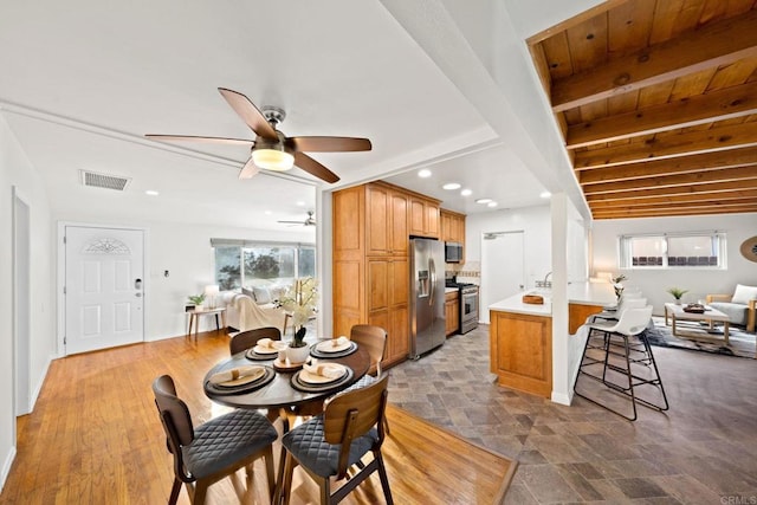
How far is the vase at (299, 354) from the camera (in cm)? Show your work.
Edge pixels: (285, 354), (309, 354)
True size: about 15.4 cm
Size in the image = 309 - 285 = 24 px
Focal length: about 280 px
Distance from the camera = focal length * true size / size in the image = 280 * 15.4 / 24 = 179.7 cm
